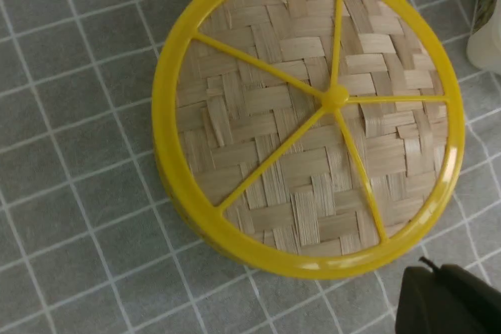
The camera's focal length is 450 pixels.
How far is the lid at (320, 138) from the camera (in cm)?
30.7
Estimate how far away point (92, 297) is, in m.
0.336
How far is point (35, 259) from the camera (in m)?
0.332
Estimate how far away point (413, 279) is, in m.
0.107
